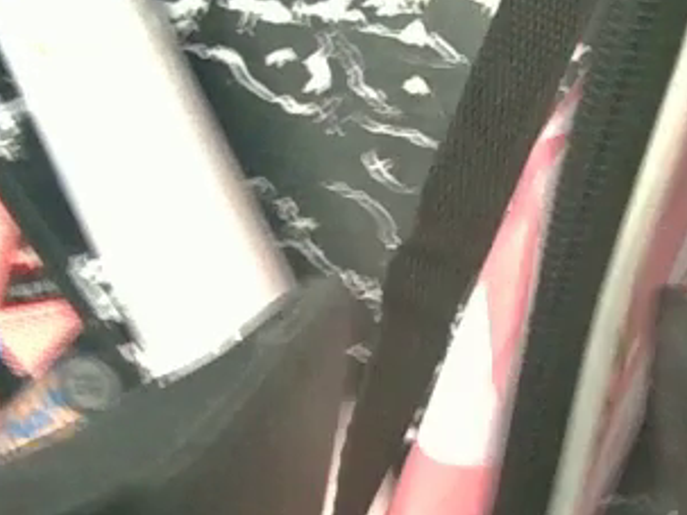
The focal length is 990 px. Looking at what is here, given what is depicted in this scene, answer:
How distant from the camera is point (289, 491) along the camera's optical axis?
106 mm

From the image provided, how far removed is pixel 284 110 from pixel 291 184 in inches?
1.30

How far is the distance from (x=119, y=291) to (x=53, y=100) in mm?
87

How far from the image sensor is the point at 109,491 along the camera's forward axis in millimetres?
76

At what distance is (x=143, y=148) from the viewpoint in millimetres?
401

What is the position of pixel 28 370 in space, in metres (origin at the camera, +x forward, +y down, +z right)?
(0.525, 0.055, -0.152)

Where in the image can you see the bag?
[475, 491]

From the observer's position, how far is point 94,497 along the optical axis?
74mm

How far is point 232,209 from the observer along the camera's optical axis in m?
0.41

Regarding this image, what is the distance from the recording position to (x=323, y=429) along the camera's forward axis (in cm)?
12.5

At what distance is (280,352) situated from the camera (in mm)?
112

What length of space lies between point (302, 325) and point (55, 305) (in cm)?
40.6

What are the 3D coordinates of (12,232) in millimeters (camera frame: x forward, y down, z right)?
(507, -13, -156)

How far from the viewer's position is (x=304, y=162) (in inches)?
17.14

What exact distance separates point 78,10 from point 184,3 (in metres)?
0.06
